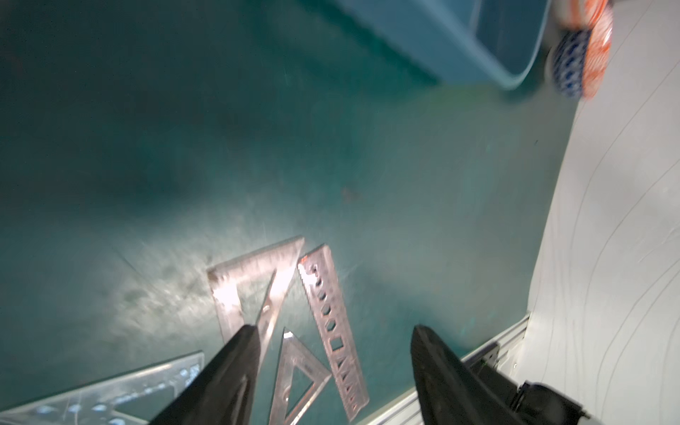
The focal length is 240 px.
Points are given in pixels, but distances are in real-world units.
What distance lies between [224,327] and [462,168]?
302 mm

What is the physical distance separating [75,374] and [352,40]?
255 mm

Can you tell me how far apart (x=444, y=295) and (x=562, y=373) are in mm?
551

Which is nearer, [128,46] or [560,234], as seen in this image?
[128,46]

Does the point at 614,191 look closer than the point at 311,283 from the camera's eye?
No

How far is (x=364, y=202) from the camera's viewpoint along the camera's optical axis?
21.8 centimetres

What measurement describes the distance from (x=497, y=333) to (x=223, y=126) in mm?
640

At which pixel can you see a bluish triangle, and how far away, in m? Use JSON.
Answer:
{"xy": [109, 390], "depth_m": 0.134}

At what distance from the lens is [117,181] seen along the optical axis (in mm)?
119

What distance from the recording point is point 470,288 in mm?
391

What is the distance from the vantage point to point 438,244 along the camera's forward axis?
0.306m

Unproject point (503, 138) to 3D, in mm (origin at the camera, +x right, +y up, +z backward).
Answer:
(248, 95, -354)

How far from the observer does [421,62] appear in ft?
0.679

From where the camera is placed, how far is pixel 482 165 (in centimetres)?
33.3

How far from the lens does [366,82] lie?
0.194 metres

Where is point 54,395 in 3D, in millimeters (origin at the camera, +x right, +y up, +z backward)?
(-145, -91, -122)

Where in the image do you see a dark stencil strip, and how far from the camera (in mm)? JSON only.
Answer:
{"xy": [331, 324], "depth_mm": 224}

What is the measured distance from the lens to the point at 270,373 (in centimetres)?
19.5

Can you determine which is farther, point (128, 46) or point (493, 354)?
point (493, 354)
